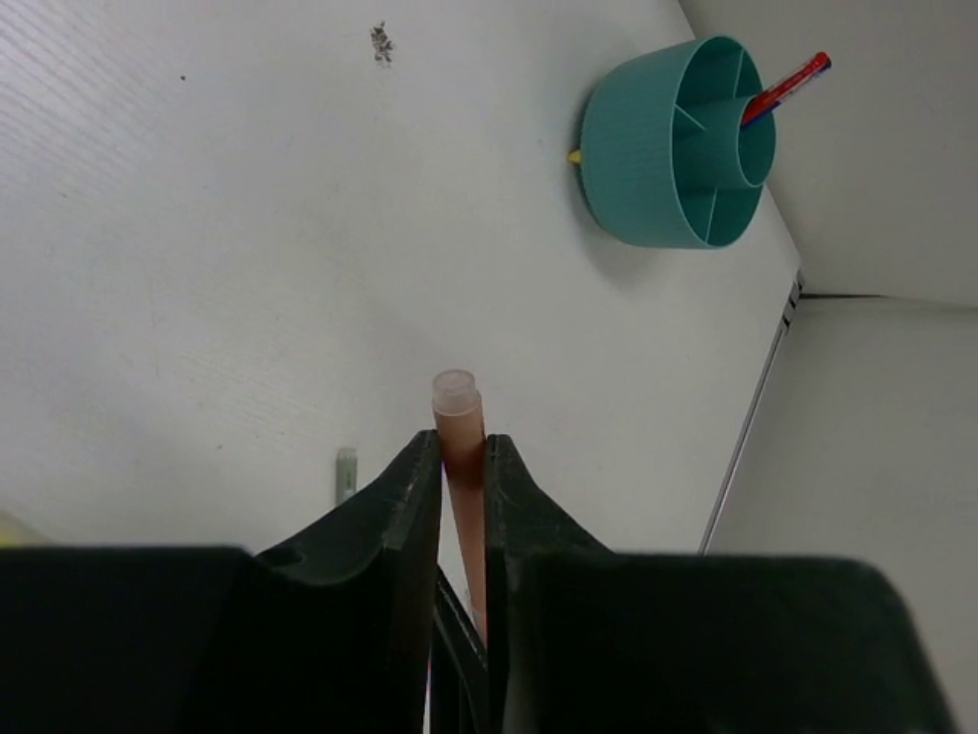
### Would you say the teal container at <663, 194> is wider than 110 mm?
yes

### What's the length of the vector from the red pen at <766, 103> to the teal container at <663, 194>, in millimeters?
90 mm

